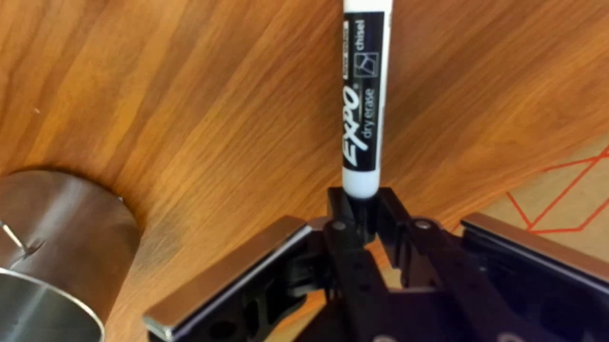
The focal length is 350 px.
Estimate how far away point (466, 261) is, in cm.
9.7
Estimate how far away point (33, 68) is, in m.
0.16
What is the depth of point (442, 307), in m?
0.09
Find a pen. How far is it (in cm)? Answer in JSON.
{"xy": [367, 23], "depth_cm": 13.0}
